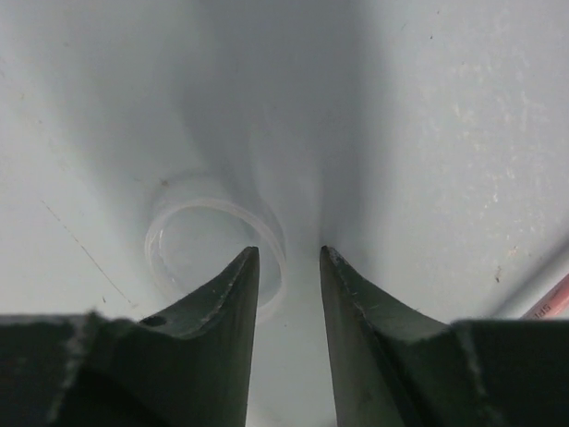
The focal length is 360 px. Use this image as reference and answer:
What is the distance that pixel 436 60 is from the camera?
4.48 inches

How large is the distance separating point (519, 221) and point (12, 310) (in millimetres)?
280

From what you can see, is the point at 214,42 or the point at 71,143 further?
the point at 71,143

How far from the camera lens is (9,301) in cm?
22.4

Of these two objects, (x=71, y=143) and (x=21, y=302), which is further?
(x=21, y=302)

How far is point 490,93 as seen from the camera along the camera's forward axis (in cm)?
11.4

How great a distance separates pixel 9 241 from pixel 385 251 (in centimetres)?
20.1

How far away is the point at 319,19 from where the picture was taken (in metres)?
0.118

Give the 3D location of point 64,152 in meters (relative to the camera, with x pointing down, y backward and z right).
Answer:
(-0.028, -0.166, -0.101)

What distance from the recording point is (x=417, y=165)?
12.9 centimetres

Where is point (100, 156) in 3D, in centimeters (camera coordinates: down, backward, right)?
(-2.5, -16.2, -8.2)

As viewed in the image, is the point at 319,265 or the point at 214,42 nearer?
the point at 214,42

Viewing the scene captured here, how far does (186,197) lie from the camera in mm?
159

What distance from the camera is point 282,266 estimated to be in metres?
0.162

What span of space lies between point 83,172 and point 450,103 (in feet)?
0.516

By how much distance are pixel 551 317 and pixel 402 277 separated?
57mm

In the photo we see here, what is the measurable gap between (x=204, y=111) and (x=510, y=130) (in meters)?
0.109

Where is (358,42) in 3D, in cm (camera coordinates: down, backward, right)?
(-5.6, -11.7, 2.4)

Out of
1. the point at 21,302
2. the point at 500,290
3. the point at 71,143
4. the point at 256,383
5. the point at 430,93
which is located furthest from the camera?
the point at 21,302

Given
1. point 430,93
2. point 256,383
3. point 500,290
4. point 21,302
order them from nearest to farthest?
point 430,93 → point 500,290 → point 256,383 → point 21,302

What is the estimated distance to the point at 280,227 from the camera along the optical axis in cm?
15.4

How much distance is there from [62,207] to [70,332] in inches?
6.80

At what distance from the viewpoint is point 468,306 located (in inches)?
5.80
